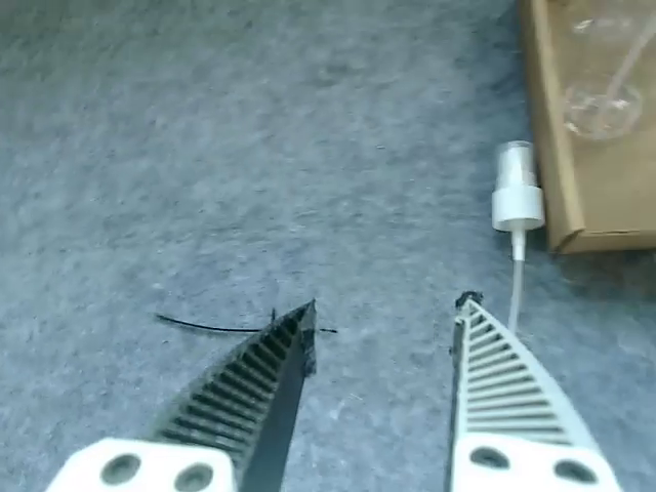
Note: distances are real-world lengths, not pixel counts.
Straight-line distance, the spot at pixel 524,206 to the spot at pixel 80,39: 13 inches.
Relative to the camera, the spot at pixel 351,388 sits at a depth of 9 inches.
Of the spot at pixel 118,404 and the spot at pixel 80,39, the more distant from the viewpoint is the spot at pixel 80,39.
The distance between the lens and the spot at pixel 524,206 is 8 inches.
Of the spot at pixel 315,287 and the spot at pixel 119,158, the one farther from the camera is the spot at pixel 119,158.
